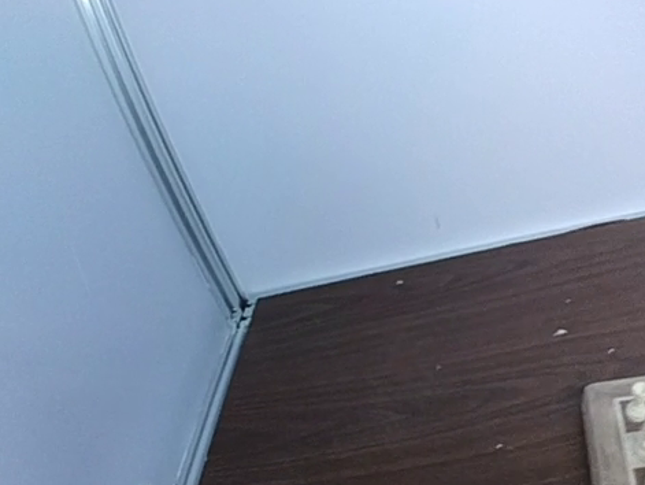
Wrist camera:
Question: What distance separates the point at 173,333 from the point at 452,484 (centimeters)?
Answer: 35.9

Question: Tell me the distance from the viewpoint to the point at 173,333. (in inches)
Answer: 20.5

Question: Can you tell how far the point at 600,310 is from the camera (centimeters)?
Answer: 40.1

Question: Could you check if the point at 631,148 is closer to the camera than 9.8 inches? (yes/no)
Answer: No.

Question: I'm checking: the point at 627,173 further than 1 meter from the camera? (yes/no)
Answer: No.

